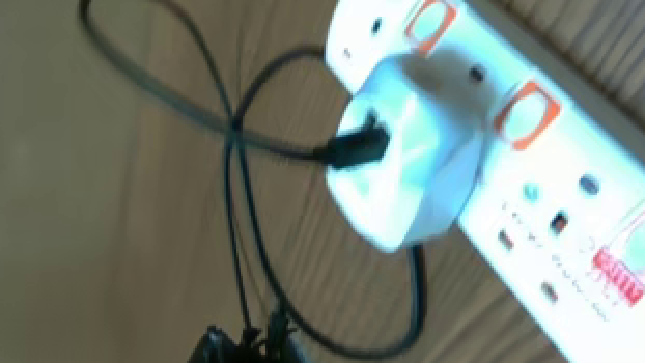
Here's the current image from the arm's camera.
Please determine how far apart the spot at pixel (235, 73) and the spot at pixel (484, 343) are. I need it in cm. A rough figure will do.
approx 24 centimeters

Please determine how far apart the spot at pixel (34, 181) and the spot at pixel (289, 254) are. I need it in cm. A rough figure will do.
approx 35 centimeters

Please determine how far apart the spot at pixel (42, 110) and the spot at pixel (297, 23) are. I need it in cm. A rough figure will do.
approx 33 centimeters

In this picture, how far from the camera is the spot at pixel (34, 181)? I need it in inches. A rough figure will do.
26 inches, roughly.

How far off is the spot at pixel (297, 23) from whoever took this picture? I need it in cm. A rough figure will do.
Its depth is about 38 centimeters.

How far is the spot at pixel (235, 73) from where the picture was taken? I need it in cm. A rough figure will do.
The camera is 46 centimeters from the spot at pixel (235, 73).

